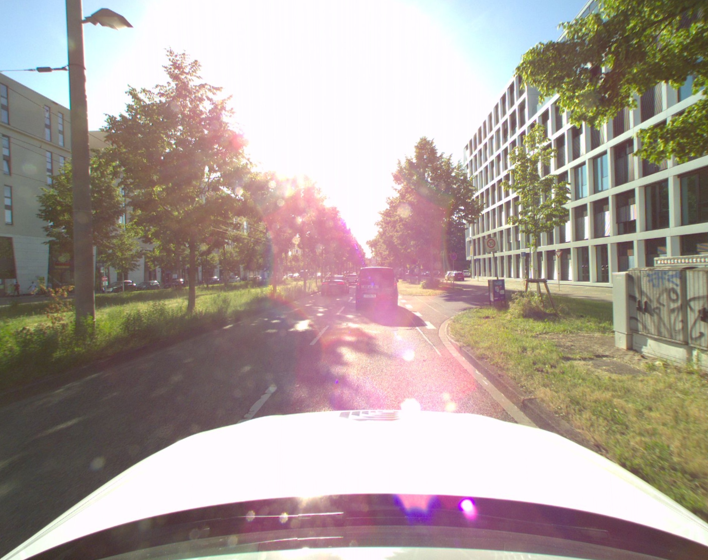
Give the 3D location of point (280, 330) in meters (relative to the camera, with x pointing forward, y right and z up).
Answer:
(9.82, -1.93, -1.33)

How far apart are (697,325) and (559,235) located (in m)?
32.7

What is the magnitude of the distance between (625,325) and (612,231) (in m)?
24.3

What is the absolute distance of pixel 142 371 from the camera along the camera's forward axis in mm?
6014

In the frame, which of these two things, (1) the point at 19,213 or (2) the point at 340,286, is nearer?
(2) the point at 340,286

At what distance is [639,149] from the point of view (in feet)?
14.7

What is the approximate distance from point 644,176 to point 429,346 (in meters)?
23.9

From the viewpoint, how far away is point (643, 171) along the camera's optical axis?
22.9 m

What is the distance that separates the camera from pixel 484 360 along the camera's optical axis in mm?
5776

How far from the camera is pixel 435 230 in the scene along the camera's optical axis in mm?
31909

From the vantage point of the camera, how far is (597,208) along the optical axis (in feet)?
92.6

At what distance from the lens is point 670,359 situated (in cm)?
545

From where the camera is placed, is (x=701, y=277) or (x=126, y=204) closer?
(x=701, y=277)

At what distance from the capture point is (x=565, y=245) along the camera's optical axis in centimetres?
3246

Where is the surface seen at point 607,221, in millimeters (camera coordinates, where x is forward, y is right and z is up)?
(26787, 18987, 4307)

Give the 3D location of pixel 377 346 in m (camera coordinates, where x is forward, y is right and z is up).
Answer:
(7.63, 0.49, -1.36)

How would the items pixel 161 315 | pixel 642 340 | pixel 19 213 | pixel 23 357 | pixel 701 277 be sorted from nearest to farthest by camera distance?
pixel 701 277 → pixel 23 357 → pixel 642 340 → pixel 161 315 → pixel 19 213

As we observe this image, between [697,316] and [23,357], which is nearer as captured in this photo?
[697,316]

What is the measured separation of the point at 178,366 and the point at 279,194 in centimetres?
1530

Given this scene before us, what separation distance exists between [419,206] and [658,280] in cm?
2356

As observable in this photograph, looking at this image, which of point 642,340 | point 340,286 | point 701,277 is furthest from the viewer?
point 340,286

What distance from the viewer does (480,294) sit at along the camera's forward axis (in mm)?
22846

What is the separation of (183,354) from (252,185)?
6.27 m
